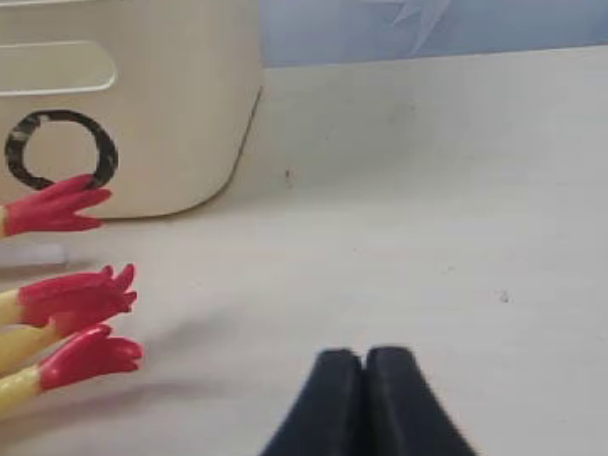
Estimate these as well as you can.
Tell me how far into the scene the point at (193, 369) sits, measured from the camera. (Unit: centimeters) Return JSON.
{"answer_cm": 39.8}
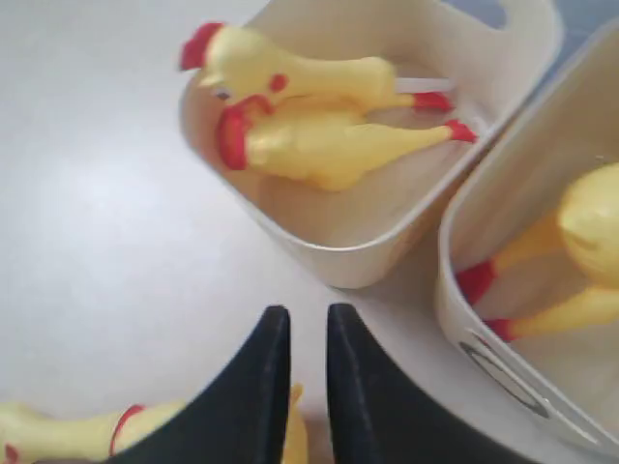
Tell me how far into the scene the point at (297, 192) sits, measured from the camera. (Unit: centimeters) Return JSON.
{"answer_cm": 44.7}
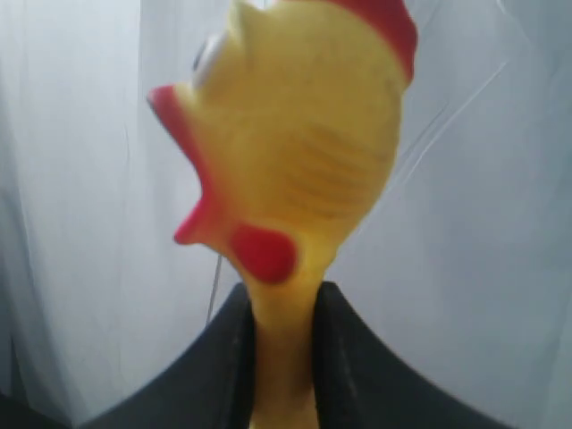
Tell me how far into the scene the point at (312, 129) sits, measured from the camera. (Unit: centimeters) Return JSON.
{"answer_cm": 9.0}
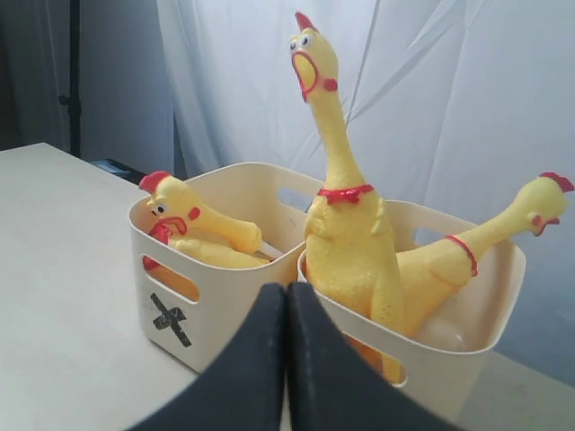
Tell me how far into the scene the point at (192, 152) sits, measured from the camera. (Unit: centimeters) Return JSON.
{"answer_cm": 113.7}
